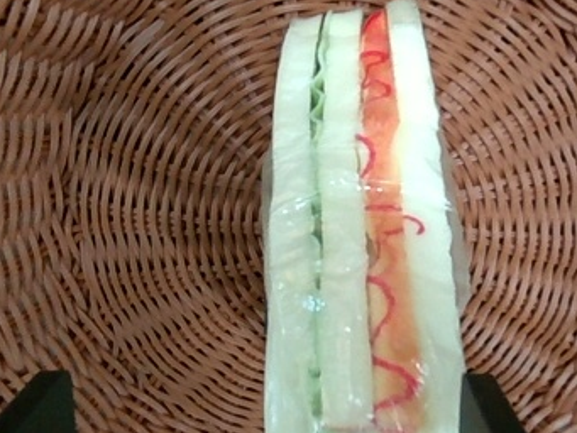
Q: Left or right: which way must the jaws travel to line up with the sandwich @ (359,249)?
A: It's right for the sandwich @ (359,249).
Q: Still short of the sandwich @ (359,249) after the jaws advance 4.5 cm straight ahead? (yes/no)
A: no
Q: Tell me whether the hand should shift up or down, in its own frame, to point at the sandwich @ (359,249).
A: The gripper should go up.
